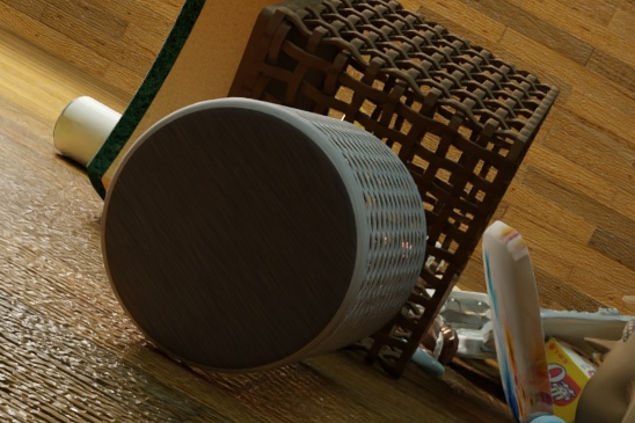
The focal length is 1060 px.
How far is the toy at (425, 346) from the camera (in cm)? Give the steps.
Edges: (387, 334), (458, 334)
Physical span ≈ 7.0 cm
Span in pixels = 458 − 387 = 71 px
Distance from the camera = focal length × physical span ÷ span in pixels = 1060 × 7.0 ÷ 71 = 104.5 cm
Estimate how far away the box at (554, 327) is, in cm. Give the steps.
Edges: (457, 334), (624, 331)
Physical span ≈ 17.5 cm
Span in pixels = √((624 − 457)² + (334 − 331)²) = 167 px
Distance from the camera = focal length × physical span ÷ span in pixels = 1060 × 17.5 ÷ 167 = 111.1 cm
